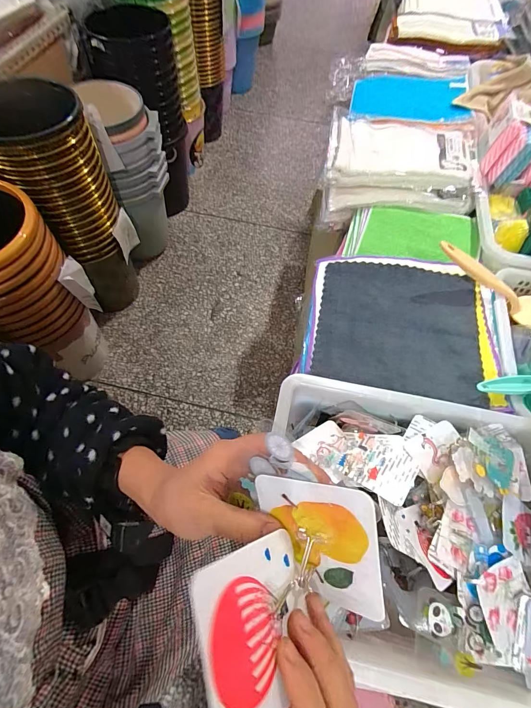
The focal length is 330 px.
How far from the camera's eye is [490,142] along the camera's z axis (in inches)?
27.45

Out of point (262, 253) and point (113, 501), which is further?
point (262, 253)

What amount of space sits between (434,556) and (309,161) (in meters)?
1.680

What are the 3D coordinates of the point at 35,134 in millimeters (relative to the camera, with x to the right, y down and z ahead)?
(-477, -450, 690)

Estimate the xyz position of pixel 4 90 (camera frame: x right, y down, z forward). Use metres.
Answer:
(-0.593, -0.591, 0.756)

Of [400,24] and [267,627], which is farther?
[400,24]

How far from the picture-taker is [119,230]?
3.092ft

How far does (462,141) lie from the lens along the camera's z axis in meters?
0.726

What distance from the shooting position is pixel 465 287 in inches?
22.97

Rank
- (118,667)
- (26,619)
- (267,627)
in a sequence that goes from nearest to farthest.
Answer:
(267,627), (26,619), (118,667)

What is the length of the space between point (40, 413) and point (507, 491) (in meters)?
0.537

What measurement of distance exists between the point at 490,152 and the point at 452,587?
761 millimetres

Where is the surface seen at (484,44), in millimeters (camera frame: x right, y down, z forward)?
(624, -880, 1033)

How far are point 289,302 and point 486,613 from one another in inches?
39.76

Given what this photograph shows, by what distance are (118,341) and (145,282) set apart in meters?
0.253

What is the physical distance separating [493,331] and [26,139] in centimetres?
95.2

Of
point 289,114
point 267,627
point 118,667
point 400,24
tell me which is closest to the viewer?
point 267,627

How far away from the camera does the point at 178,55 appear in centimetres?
116.2

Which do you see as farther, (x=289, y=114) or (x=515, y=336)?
(x=289, y=114)

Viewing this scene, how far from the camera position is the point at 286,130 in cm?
172.3

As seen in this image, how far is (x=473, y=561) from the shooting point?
37.0 centimetres

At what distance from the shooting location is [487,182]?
0.704 meters

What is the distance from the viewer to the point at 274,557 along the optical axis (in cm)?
18.8
